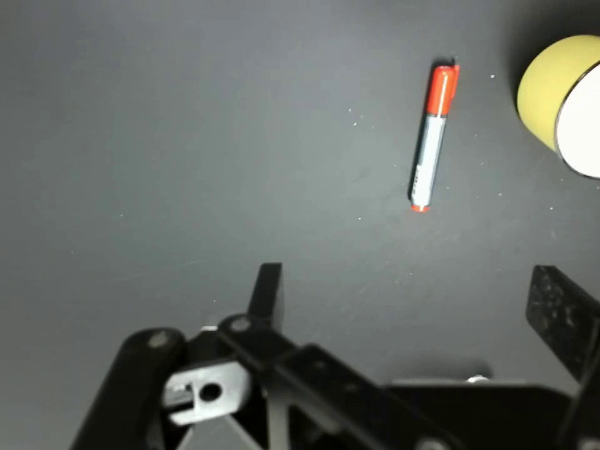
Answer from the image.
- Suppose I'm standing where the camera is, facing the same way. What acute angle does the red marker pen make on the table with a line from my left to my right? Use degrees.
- 86°
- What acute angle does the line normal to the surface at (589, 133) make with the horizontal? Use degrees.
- 89°
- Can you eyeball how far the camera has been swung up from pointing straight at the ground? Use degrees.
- 30°
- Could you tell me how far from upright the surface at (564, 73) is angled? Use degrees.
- 5°
